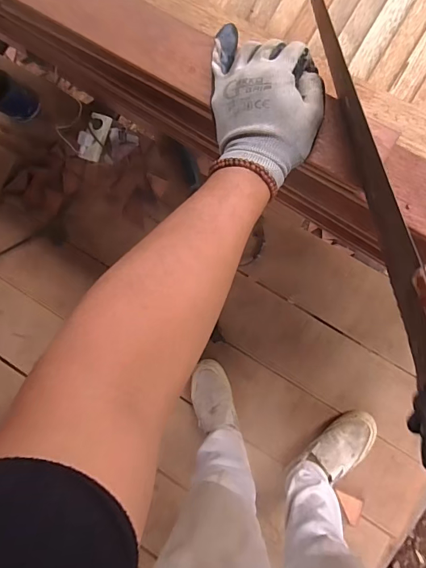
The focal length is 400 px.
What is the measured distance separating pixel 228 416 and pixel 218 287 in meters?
0.867

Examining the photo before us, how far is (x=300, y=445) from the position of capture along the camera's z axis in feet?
3.590

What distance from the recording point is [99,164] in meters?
1.152

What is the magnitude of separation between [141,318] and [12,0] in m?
0.414

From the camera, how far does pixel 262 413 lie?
3.573 ft

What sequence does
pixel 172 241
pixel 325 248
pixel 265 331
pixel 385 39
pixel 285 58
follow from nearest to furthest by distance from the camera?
1. pixel 172 241
2. pixel 285 58
3. pixel 385 39
4. pixel 325 248
5. pixel 265 331

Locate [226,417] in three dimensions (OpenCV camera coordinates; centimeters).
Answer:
(4.2, 33.4, 108.7)

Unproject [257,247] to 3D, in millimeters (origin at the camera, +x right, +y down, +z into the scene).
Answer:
(126, -105, 1101)

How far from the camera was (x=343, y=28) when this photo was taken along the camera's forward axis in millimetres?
383

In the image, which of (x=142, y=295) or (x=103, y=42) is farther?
(x=103, y=42)

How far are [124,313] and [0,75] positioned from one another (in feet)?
3.938

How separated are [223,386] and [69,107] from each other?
1.001m

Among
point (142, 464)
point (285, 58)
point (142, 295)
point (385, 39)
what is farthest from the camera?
point (385, 39)

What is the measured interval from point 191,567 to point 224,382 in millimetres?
551

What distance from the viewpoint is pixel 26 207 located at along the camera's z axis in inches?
50.15

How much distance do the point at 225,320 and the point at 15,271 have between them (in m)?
0.647

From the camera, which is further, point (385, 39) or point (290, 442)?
point (290, 442)

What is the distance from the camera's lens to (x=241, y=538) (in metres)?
0.640

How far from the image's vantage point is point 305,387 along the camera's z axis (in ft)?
3.635

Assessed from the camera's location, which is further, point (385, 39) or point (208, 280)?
point (385, 39)

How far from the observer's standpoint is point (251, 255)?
3.628 feet

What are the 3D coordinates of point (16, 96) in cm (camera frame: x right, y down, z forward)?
(-57.0, -55.2, 116.3)

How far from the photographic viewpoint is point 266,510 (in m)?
1.150
